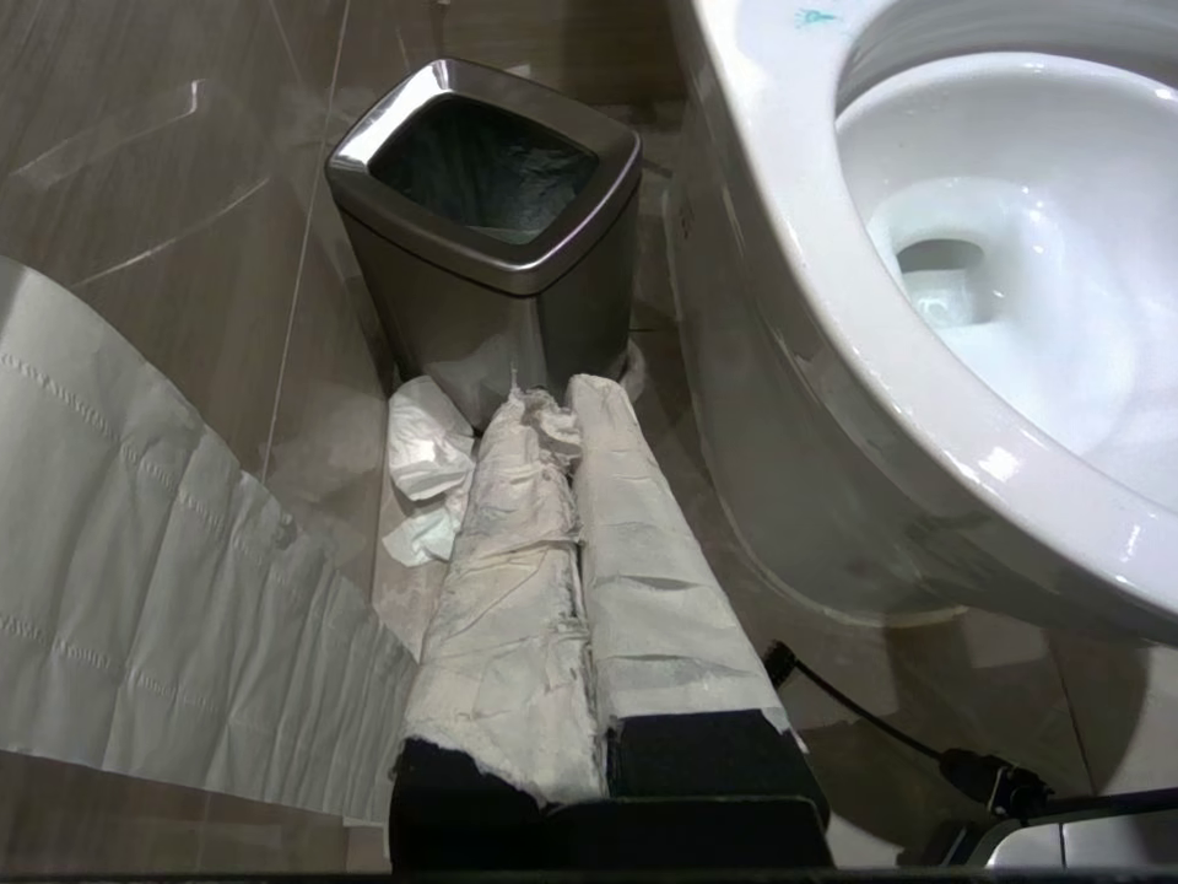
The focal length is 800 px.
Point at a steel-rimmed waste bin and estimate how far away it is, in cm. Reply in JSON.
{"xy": [482, 170], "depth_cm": 72.4}
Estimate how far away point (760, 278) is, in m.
0.439
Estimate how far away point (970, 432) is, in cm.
34.8
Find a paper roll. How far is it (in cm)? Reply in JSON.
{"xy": [7, 572], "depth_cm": 17.0}
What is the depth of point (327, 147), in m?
0.706
